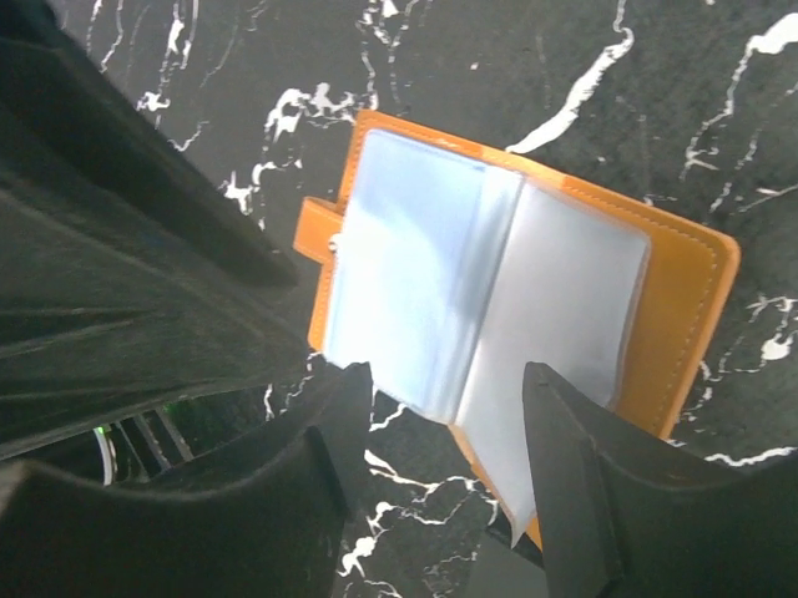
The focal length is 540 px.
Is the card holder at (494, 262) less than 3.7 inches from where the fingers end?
yep
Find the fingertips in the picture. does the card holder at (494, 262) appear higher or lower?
higher
